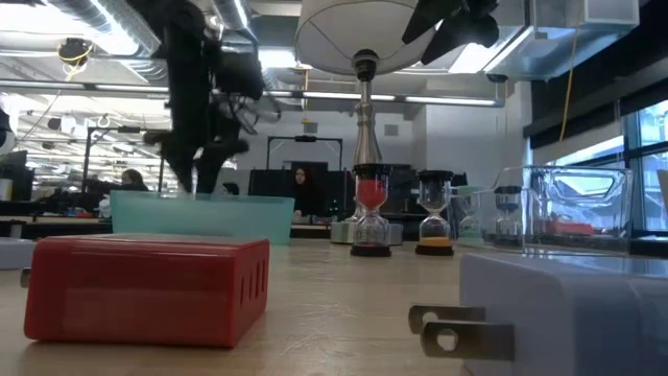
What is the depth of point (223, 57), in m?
0.50
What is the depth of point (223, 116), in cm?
53.9
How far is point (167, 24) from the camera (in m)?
0.46
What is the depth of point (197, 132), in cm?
49.8
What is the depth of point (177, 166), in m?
0.54
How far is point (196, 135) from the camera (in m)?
0.50
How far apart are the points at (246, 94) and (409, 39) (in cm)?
25.9
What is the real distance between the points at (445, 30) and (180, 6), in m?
0.36
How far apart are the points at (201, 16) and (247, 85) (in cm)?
11.0
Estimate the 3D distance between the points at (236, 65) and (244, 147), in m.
0.12
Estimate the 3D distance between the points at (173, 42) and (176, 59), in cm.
4.1
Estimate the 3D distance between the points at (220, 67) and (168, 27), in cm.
8.0
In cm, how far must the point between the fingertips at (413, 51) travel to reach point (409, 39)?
3.8
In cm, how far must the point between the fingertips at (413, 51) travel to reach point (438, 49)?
4.2
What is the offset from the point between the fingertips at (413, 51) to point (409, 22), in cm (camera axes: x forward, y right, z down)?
-3.8, -1.4, -2.0
